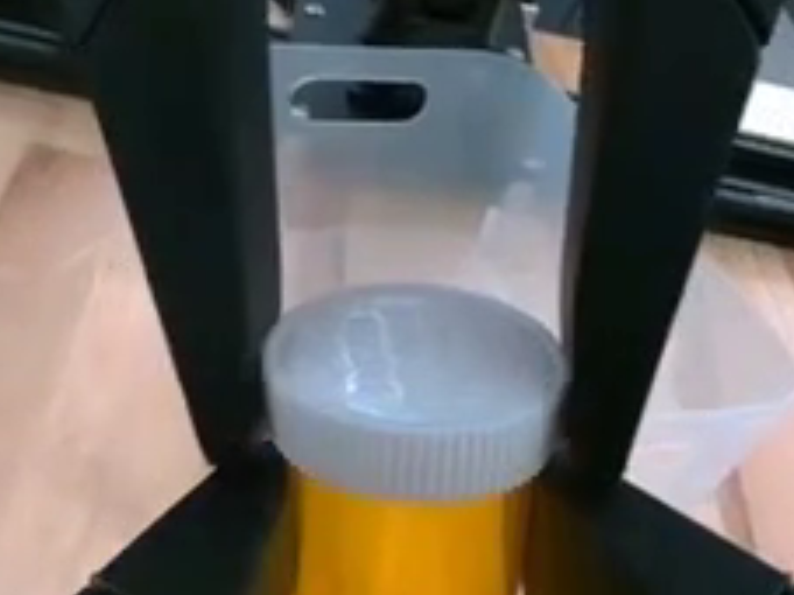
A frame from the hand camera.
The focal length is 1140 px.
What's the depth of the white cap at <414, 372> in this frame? Maybe 9.6 cm.
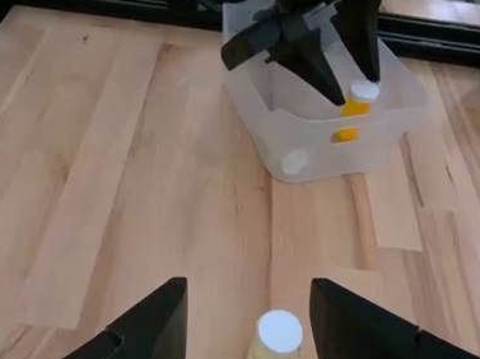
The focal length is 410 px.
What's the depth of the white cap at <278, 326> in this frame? Maybe 24.0 cm.
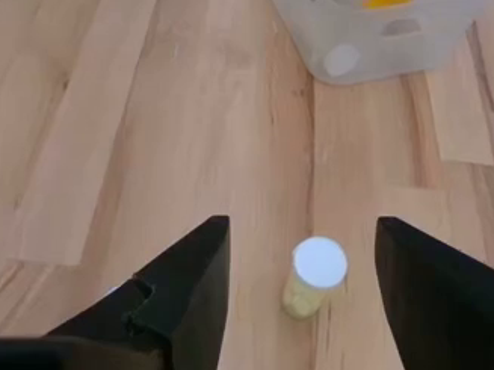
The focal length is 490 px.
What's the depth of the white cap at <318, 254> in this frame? Maybe 23.9 cm.
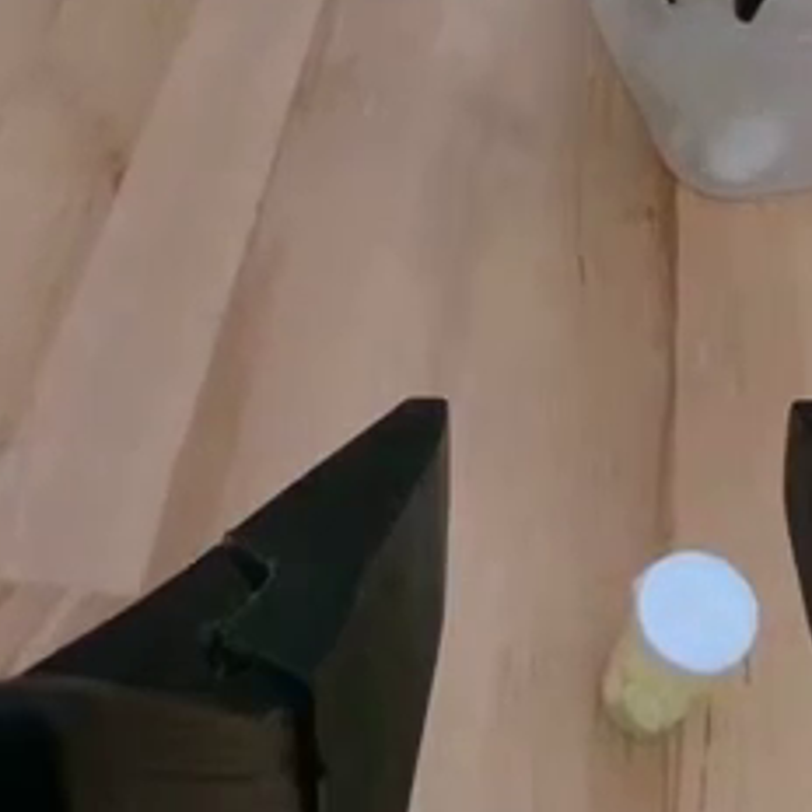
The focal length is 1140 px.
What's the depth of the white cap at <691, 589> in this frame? Maybe 24.3 cm.
